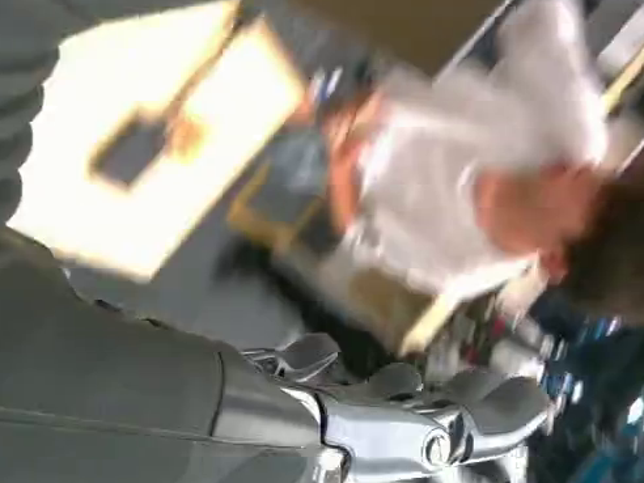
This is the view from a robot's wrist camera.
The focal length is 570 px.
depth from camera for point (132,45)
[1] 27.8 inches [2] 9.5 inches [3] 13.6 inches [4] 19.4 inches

[4] 19.4 inches

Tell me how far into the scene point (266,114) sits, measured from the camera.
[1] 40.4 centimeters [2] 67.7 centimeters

[2] 67.7 centimeters

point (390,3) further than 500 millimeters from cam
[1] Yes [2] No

[2] No

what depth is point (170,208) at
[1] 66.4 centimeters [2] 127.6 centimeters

[1] 66.4 centimeters

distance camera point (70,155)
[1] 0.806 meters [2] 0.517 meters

[2] 0.517 meters

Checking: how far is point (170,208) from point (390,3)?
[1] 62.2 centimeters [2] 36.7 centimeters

[2] 36.7 centimeters

